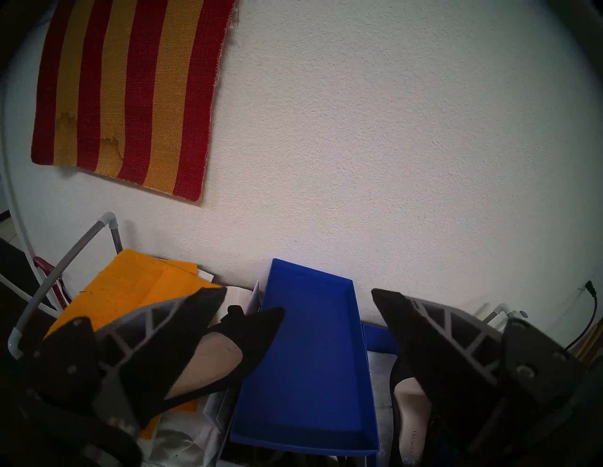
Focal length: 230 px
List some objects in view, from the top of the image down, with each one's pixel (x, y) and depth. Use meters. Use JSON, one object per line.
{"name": "orange cloth", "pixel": [133, 280], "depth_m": 0.312}
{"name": "blue box lid", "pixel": [311, 392], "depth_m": 0.293}
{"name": "black shoe", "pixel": [411, 408], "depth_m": 0.297}

